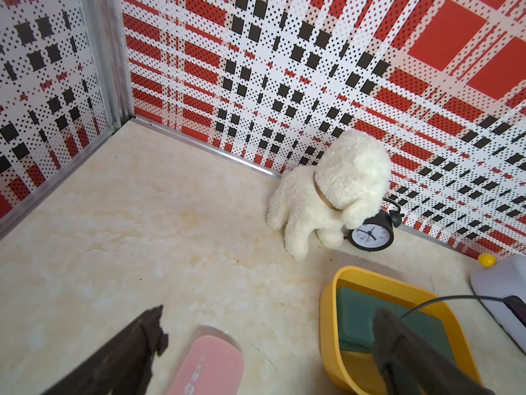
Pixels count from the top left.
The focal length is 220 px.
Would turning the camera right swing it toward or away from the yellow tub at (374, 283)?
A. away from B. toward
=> B. toward
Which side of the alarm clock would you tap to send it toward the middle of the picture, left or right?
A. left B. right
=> B. right
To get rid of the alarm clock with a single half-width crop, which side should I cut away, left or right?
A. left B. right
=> B. right
